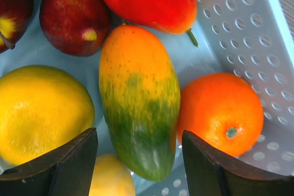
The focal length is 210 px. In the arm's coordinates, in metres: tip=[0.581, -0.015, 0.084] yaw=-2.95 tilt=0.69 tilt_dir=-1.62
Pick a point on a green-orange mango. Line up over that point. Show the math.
Green-orange mango: pixel (139, 101)
Where the gripper would land: (139, 133)
Offset right in the picture ≈ -0.001 m
Offset up in the picture ≈ 0.026 m
Picture right, in the arm's axes = (cos(yaw), sin(yaw)) = (cos(-2.95), sin(-2.95)) = (-0.982, -0.190)
Picture up, in the arm's axes = (-sin(yaw), cos(yaw)) = (0.190, -0.982)
Move = offset right · picture right + offset up · picture up = -0.001 · (-0.982, -0.190) + 0.026 · (0.190, -0.982) = (0.006, -0.025) m
New position = tip + move = (0.581, -0.015) + (0.006, -0.025) = (0.587, -0.040) m
Distance to move = √(0.006² + (-0.025)²) = 0.026 m
Already lined up (within 0.02 m)? 0.026 ≥ 0.02, so no
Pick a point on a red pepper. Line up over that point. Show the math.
Red pepper: pixel (150, 3)
Where the gripper would land: (139, 133)
Offset right in the picture ≈ 0.007 m
Offset up in the picture ≈ 0.086 m
Picture right, in the arm's axes = (cos(yaw), sin(yaw)) = (cos(-2.95), sin(-2.95)) = (-0.982, -0.190)
Picture up, in the arm's axes = (-sin(yaw), cos(yaw)) = (0.190, -0.982)
Move = offset right · picture right + offset up · picture up = 0.007 · (-0.982, -0.190) + 0.086 · (0.190, -0.982) = (0.009, -0.086) m
New position = tip + move = (0.581, -0.015) + (0.009, -0.086) = (0.590, -0.101) m
Distance to move = √(0.009² + (-0.086)²) = 0.086 m
Already lined up (within 0.02 m)? 0.086 ≥ 0.02, so no
